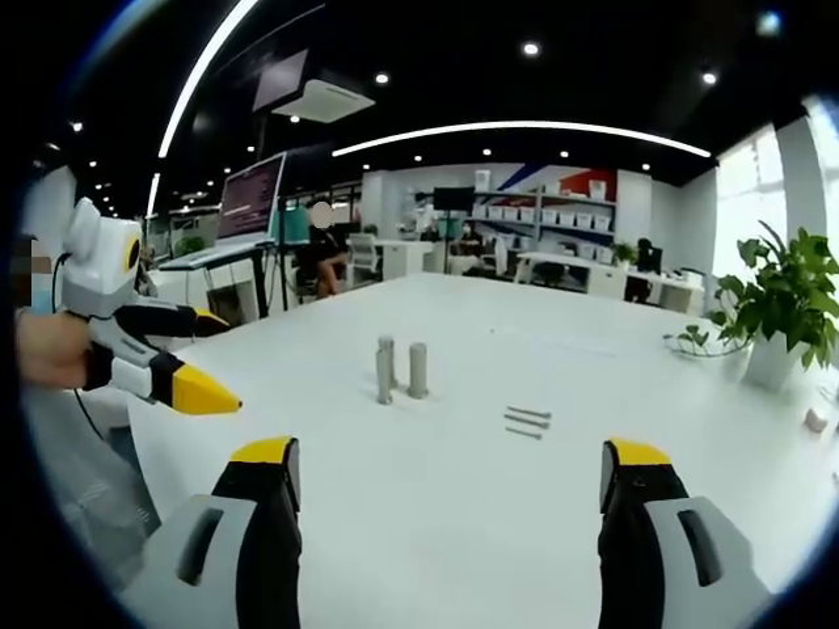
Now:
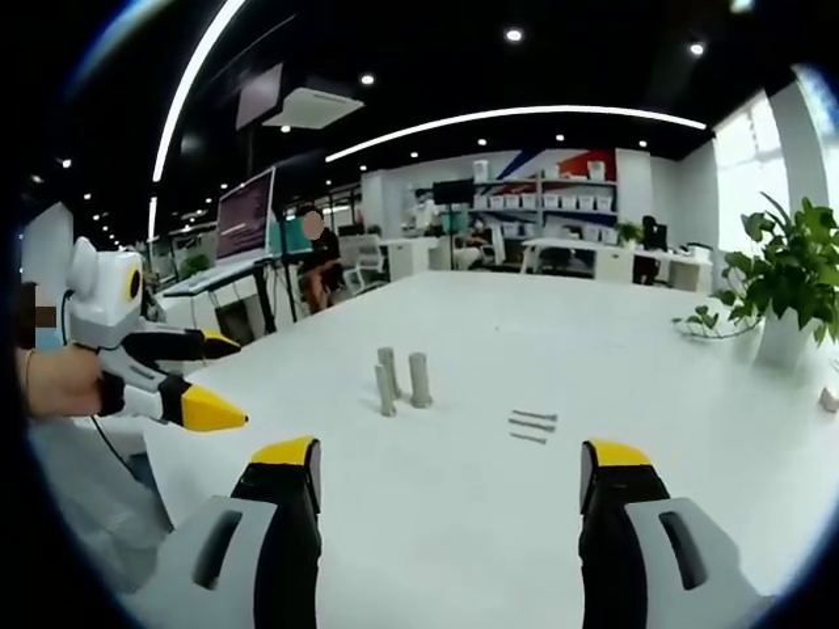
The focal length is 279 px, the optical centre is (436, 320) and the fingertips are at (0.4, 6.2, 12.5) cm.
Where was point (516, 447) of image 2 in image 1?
[511, 443]
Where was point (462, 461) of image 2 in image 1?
[458, 452]
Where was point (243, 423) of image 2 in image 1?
[236, 409]
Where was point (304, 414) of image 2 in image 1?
[299, 399]
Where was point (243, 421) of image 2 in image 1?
[236, 406]
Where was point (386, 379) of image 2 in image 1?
[385, 367]
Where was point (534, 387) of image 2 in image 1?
[528, 386]
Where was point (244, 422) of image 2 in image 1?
[237, 407]
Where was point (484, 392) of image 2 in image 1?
[480, 388]
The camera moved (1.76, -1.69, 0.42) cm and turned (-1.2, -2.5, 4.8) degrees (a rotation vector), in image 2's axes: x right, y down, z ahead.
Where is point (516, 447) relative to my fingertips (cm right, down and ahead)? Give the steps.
Match in image 1: (511, 443)
Lens distortion: too large to triangulate
Depth: about 24.5 cm
Right of the camera: about 7.8 cm
Down from the camera: about 12.4 cm
From the fingertips = (right, down, depth) - fingertips = (7.8, 12.4, 24.5) - (0.4, 6.2, 12.5) = (7.4, 6.2, 12.0) cm
Between the fingers? no
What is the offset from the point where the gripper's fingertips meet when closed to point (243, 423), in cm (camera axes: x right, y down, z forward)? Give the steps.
Match in image 1: (236, 409)
Lens distortion: too large to triangulate
Depth: about 14.7 cm
Right of the camera: about -13.2 cm
Down from the camera: about 7.1 cm
From the fingertips = (right, down, depth) - fingertips = (-13.2, 7.1, 14.7) - (0.4, 6.2, 12.5) = (-13.6, 0.9, 2.2) cm
Between the fingers? no
